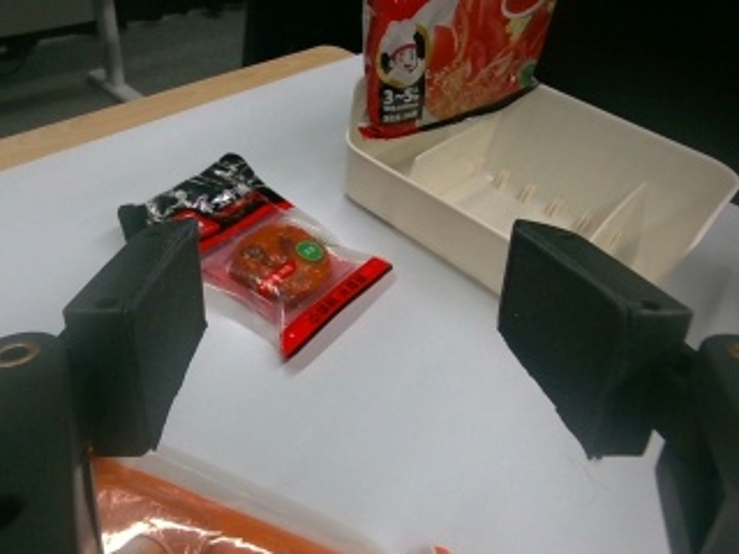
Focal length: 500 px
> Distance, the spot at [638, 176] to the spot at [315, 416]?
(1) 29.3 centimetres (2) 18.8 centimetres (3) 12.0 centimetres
(1)
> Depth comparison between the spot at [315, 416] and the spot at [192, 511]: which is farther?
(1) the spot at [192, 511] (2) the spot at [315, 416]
(2)
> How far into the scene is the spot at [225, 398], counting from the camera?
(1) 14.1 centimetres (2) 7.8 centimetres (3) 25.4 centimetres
(3)
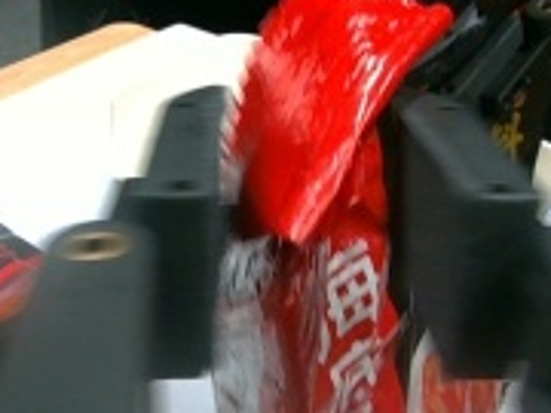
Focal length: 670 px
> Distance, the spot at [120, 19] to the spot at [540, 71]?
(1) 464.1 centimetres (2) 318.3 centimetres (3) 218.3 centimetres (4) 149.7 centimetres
(4)
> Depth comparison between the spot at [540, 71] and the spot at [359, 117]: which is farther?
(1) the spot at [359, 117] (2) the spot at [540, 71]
(2)
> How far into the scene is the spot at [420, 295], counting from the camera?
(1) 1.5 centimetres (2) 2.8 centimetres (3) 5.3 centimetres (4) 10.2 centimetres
(4)
